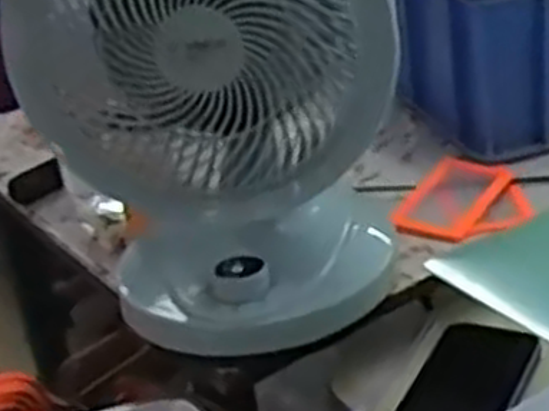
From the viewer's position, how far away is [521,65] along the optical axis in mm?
832

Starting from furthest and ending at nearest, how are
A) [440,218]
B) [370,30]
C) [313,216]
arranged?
[440,218] > [313,216] > [370,30]

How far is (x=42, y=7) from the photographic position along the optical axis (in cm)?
62.0

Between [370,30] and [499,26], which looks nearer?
[370,30]

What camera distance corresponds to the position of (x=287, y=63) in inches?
24.50

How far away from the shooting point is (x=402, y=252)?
0.744 m

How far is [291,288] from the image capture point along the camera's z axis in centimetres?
67.6

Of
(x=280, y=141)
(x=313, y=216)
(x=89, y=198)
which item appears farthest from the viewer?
(x=89, y=198)

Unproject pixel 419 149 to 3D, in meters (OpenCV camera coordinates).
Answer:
(0.128, -0.049, 0.935)

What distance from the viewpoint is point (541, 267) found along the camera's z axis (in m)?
0.674

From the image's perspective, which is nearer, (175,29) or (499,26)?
(175,29)

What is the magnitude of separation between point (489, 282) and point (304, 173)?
0.450 feet

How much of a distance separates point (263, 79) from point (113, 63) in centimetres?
8.7

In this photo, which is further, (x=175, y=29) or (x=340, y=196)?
(x=340, y=196)

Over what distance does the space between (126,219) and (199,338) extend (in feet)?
0.642

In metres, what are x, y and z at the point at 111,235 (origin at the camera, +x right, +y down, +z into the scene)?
(-0.128, 0.023, 0.844)

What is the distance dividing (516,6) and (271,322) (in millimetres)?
325

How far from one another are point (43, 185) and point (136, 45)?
331mm

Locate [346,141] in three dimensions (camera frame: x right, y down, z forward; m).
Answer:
(0.042, -0.038, 0.628)

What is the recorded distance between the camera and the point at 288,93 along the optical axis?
2.089 ft

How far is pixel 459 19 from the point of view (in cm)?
83.9

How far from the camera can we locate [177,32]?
605mm

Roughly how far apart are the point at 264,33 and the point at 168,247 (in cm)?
19.9
